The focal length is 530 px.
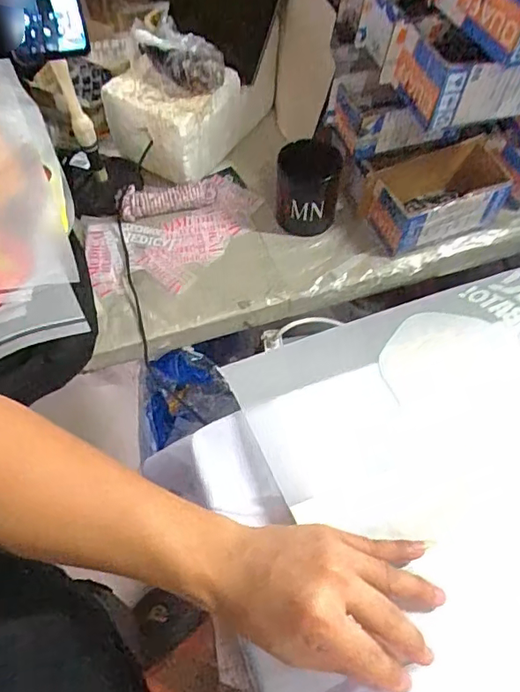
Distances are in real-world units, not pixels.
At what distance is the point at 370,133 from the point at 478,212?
0.18 m

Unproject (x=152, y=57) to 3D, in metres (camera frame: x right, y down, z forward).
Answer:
(-0.140, -0.379, 0.695)

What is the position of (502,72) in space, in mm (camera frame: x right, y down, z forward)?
(242, -272, 527)

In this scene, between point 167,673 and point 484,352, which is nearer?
point 484,352

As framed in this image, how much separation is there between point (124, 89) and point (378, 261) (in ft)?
1.34

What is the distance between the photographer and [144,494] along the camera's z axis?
0.34m

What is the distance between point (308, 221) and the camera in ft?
2.31

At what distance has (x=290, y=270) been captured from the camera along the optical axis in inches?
27.02

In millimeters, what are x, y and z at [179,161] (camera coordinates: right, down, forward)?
(-112, -256, 735)

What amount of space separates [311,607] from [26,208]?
0.49 metres

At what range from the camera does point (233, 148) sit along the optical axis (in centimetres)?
83.0

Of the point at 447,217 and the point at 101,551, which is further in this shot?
the point at 447,217

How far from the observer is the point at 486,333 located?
479 mm

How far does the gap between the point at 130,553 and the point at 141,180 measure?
0.61 meters

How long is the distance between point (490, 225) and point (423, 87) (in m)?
0.23

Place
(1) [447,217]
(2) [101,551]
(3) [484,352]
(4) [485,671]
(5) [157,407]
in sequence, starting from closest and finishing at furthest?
(2) [101,551], (4) [485,671], (3) [484,352], (1) [447,217], (5) [157,407]

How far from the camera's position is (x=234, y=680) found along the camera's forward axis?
1.08 meters

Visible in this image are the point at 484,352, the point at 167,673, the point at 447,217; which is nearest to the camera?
the point at 484,352

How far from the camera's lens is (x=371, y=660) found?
0.31 m

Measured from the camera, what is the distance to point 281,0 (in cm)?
69.5

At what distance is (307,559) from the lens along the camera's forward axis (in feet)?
1.06

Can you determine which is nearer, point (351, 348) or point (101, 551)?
point (101, 551)

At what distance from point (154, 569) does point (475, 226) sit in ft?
1.97
